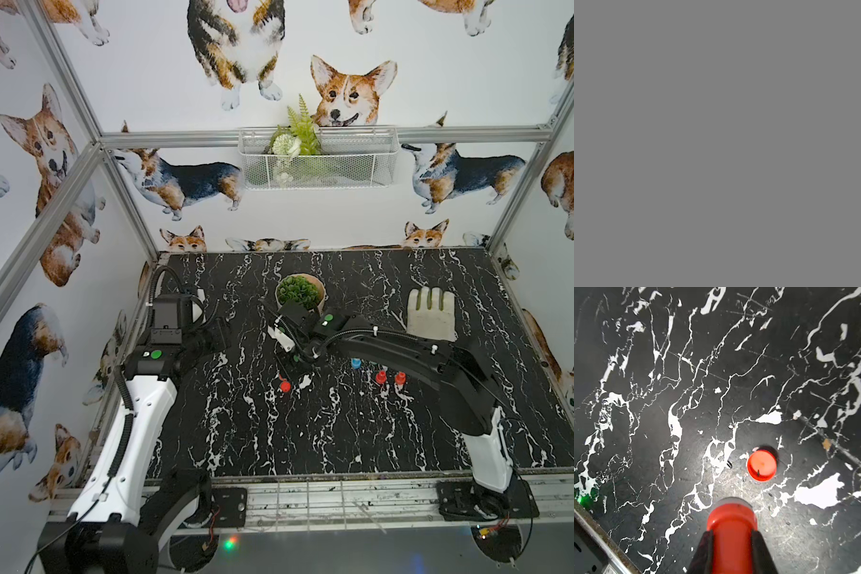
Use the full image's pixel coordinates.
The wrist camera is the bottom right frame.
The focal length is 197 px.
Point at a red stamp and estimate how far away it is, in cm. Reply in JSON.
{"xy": [732, 552], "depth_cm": 7.7}
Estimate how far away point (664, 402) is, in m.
0.204
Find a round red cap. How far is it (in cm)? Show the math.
Location: (762, 465)
Edge pixels: (746, 465), (776, 465)
Size in the image = 776 - 746 = 30 px
Physical size ~ 2.7 cm
Distance = focal length * physical size / size in the image = 197 * 2.7 / 30 = 17.7 cm
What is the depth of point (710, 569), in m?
0.068
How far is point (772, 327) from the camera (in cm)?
16.5
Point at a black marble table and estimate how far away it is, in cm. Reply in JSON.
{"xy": [644, 342], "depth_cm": 20.2}
